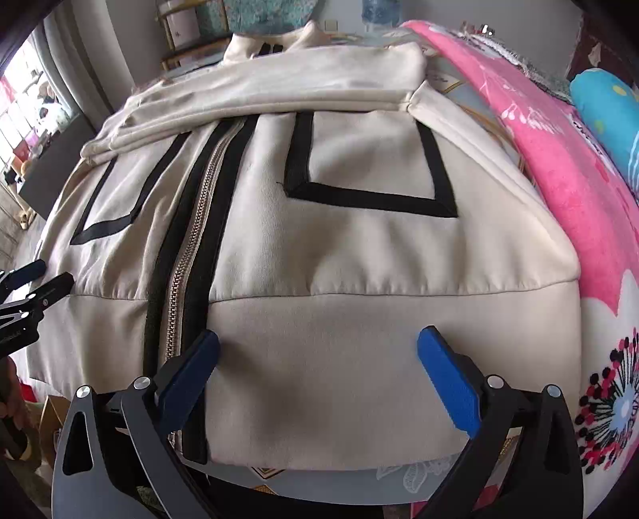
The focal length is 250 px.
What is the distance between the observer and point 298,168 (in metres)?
0.140

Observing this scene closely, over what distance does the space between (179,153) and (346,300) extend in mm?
176

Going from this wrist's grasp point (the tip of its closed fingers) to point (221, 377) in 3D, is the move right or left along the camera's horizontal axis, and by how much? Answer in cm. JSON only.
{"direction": "left", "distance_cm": 4.3}

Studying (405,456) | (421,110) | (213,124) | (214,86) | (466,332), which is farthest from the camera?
(214,86)

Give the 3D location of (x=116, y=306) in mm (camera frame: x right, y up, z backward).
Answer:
(-118, -25, -108)

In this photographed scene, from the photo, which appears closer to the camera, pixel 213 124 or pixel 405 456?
pixel 405 456

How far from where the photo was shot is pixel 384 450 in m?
0.079

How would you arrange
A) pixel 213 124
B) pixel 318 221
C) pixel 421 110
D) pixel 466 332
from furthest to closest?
pixel 213 124, pixel 421 110, pixel 318 221, pixel 466 332

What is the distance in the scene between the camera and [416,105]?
167 mm

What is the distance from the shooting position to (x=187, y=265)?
11.7 cm

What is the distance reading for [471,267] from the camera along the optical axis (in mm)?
110

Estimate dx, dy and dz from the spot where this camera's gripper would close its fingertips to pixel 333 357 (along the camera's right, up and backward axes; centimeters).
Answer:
(0.6, -0.2, 3.3)

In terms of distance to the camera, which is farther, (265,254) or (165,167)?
(165,167)

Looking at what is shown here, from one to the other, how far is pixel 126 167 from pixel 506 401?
0.302 m

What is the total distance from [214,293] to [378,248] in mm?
81

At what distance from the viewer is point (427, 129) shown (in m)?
0.162

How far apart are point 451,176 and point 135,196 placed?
0.230 meters

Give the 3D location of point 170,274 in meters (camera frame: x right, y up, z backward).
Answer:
(-0.078, -0.006, -0.115)

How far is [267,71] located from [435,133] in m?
0.199

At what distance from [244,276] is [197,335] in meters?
0.036

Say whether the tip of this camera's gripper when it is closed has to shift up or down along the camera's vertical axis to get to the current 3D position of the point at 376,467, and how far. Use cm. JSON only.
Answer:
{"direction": "down", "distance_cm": 5.1}

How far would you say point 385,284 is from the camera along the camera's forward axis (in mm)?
106

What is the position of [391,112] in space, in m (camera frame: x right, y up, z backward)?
(0.061, 0.123, -0.166)

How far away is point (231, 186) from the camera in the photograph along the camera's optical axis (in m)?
0.142

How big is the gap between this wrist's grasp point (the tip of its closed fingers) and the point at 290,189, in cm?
7.9

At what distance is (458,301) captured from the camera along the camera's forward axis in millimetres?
103
